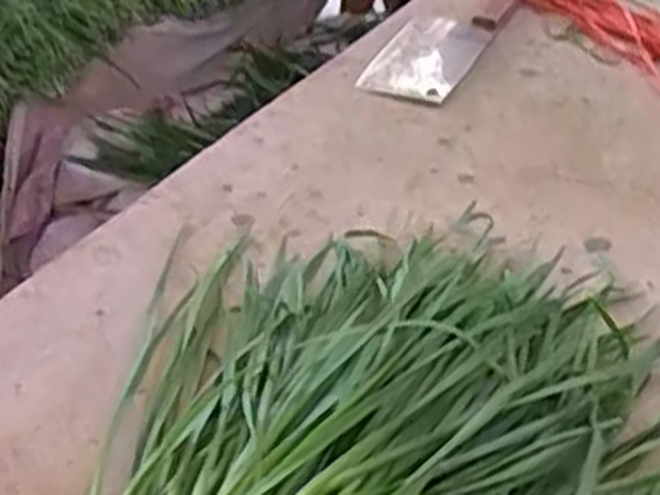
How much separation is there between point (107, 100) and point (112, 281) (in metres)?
0.90

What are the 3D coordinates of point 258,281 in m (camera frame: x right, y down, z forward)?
(-0.047, 0.022, 0.666)

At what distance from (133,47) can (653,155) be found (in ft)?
2.82

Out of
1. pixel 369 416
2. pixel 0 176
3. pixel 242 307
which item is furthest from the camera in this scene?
pixel 0 176

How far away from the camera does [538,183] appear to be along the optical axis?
2.617ft

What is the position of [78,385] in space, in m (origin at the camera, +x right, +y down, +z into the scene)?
(-0.145, 0.080, 0.581)

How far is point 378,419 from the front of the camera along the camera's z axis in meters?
0.48

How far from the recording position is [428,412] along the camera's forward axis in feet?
1.66

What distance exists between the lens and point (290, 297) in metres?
0.64

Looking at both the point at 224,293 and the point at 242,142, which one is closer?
the point at 224,293

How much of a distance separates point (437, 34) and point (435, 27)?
13 millimetres

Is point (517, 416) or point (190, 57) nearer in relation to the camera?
point (517, 416)

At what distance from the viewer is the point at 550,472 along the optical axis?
509 millimetres

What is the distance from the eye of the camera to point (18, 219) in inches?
51.45

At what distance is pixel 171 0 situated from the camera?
59.31 inches

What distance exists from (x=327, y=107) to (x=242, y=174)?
0.13 meters

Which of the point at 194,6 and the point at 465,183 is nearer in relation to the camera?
the point at 465,183

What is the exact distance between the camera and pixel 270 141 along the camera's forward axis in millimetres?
826

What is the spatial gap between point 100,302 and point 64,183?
691 millimetres

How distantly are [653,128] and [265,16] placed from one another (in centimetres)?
90.6

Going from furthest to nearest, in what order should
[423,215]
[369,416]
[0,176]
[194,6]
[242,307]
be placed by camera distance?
[194,6] > [0,176] > [423,215] > [242,307] > [369,416]

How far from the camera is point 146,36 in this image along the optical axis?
4.864ft

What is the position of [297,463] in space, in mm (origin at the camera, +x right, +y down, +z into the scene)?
(-15, 96, 447)
